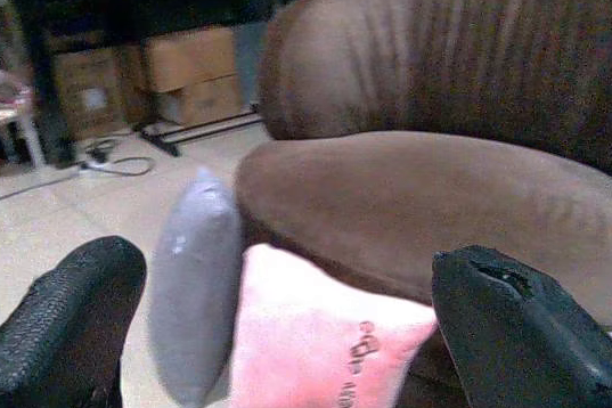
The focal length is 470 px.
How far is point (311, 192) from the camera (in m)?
0.726
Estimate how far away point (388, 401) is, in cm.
55.7
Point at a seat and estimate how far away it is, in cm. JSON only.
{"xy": [443, 86], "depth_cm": 94.8}
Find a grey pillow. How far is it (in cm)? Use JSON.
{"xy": [197, 260], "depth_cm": 75.4}
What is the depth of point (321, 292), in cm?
58.9
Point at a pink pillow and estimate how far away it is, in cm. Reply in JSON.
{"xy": [326, 348], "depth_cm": 56.2}
